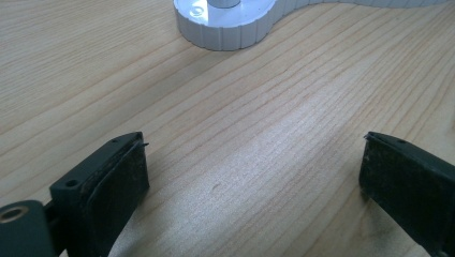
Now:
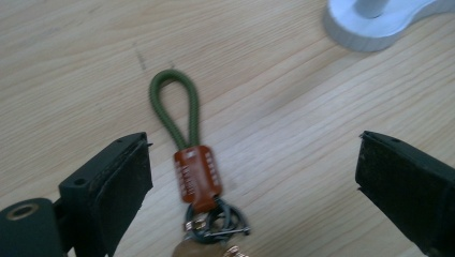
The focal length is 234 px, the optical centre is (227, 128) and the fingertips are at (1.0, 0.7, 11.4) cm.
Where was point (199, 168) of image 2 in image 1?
out of view
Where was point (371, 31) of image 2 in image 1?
[226, 21]
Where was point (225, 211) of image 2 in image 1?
out of view
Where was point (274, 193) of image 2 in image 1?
out of view
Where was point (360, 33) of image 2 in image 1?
[210, 24]
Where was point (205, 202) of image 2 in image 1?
out of view
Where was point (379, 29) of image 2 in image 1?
[236, 19]
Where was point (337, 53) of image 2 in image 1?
[192, 55]
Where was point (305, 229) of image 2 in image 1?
out of view
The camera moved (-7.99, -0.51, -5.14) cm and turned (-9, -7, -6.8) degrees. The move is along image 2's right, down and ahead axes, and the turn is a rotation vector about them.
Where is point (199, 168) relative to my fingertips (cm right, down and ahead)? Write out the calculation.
Match in image 1: out of view, so can't triangulate
Depth ≈ 14.2 cm
Right of the camera = (x - centre x) * depth / focal length = (199 - 227) * 14.2 / 234 = -1.7 cm
Down from the camera = (y - centre y) * depth / focal length = (168 - 128) * 14.2 / 234 = 2.4 cm
Offset = (right, down, depth) - fingertips = (-1.7, 2.4, 14.2) - (1.0, 0.7, 11.4) = (-2.7, 1.7, 2.8) cm
Between the fingers? no
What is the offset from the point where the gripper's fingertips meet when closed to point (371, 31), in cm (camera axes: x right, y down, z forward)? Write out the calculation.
Match in image 1: (226, 21)
Lens distortion: small
Without the rotation = (226, 21) rotated by (9, 7, 6.8) degrees = (272, -26)
Parallax in x = 272 - 371 = -99 px
Pixels from centre = 272 - 227 = 45 px
Depth = (focal length * move right - pixels from centre * move ahead) / parallax = (234 * (-7.99) - 45 * (-5.14)) / (-99) = (-1869.66 - (-231.3)) / (-99) = -1638.36 / (-99) = 16.5 cm
Right of the camera ≈ 10.3 cm
Down from the camera ≈ -7.0 cm
Offset = (right, down, depth) - fingertips = (10.3, -7.0, 16.5) - (1.0, 0.7, 11.4) = (9.3, -7.7, 5.1) cm
Between the fingers? no
